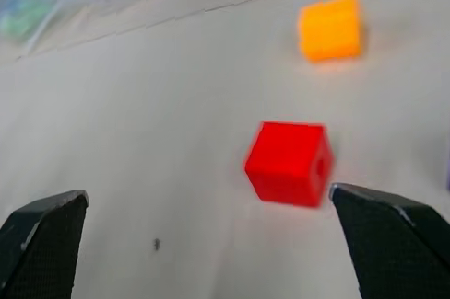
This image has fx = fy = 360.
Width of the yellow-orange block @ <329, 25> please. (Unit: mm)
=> 33 millimeters
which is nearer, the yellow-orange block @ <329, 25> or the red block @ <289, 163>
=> The red block, by the look of it.
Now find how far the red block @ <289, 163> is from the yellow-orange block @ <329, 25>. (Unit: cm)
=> Just about 10 centimeters.
